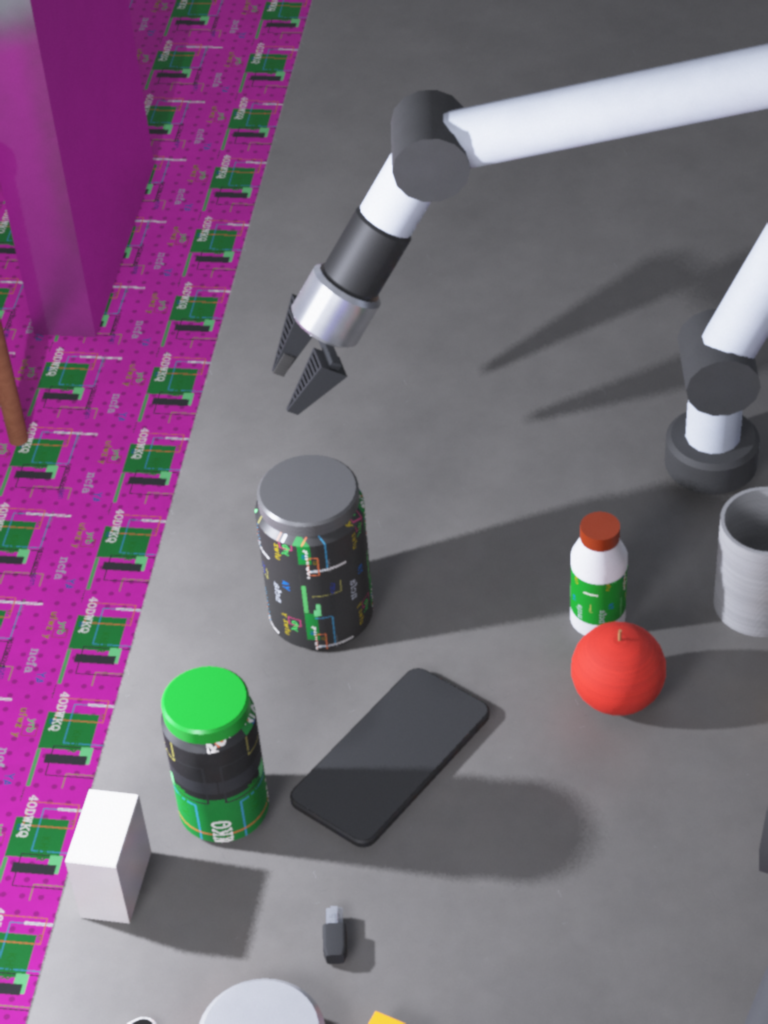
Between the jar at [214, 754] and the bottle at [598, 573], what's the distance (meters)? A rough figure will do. 0.3 m
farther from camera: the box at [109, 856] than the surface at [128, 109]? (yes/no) no
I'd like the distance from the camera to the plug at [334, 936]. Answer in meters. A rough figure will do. 1.5 m
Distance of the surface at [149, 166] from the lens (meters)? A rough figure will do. 3.4 m
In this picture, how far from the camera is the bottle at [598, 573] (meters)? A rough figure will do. 1.6 m
